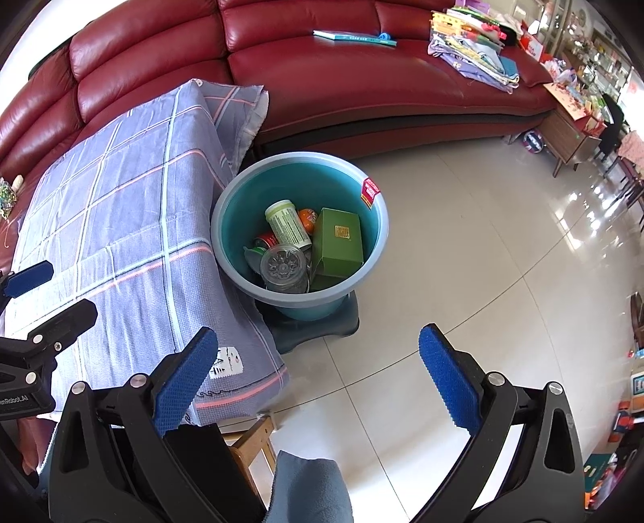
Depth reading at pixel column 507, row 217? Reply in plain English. 852 mm from the camera.
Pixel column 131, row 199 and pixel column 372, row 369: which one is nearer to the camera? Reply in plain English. Pixel column 131, row 199.
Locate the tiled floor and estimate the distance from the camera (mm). column 462, row 262, 765 mm
